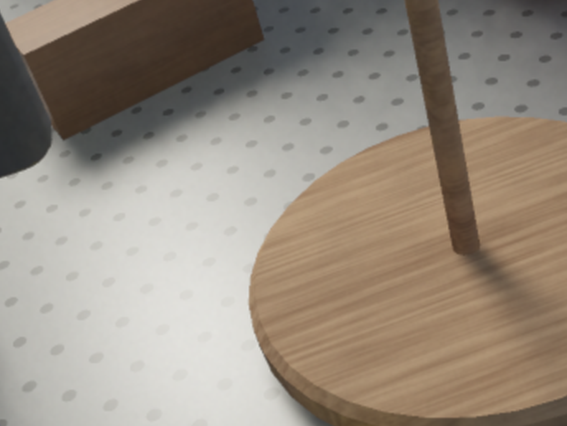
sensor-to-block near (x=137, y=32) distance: 18.0 in
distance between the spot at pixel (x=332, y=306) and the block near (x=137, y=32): 7.3 in
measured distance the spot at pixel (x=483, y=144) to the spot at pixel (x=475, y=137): 0.2 in
